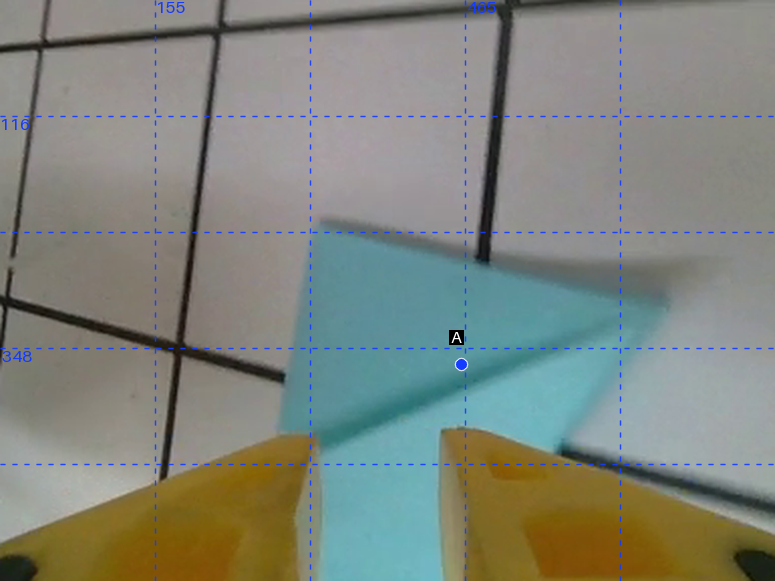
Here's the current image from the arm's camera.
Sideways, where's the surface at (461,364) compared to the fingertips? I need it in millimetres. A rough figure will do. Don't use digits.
Right by twenty-two millimetres.
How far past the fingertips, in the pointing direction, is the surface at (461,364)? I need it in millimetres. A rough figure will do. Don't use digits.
Eighty millimetres.
